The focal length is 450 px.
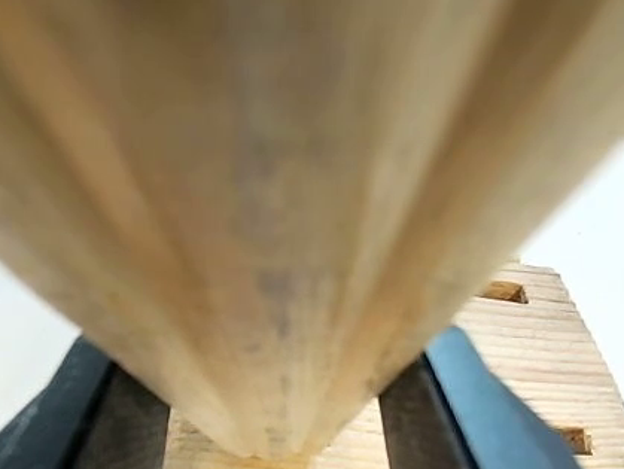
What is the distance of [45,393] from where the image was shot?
62mm

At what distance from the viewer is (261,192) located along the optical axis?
46 mm

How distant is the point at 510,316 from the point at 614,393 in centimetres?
4.4

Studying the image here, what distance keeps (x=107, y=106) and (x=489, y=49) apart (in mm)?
36

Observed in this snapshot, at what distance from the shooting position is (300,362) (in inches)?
2.51

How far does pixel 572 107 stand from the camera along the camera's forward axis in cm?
4.7

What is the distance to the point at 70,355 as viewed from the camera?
0.068 m

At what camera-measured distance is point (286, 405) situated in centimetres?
7.2

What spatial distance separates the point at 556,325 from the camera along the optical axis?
18.7cm

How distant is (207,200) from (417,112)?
0.88 inches

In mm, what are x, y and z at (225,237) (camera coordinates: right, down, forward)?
(-9, 0, 49)

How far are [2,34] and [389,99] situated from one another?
36 millimetres

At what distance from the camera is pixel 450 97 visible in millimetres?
46

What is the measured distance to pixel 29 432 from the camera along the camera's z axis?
2.23 inches

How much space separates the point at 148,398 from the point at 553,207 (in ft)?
0.215

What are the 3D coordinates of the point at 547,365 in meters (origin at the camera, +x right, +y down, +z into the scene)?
(0.090, 0.050, 0.173)

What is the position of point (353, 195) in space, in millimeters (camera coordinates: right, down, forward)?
(4, -4, 48)
